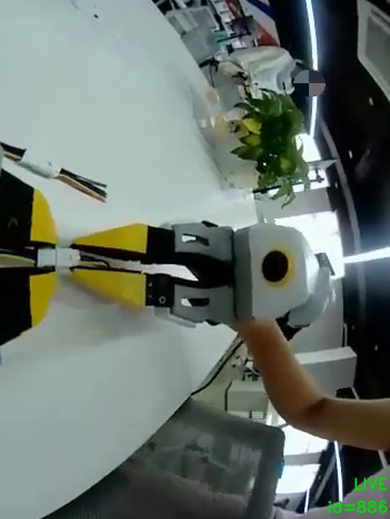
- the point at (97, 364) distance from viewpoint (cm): 17
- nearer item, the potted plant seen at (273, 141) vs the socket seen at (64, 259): socket
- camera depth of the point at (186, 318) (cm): 17
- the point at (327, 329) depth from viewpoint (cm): 473
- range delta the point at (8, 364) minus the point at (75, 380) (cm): -5
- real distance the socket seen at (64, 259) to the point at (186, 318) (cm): 9
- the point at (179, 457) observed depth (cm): 21
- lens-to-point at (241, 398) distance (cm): 313
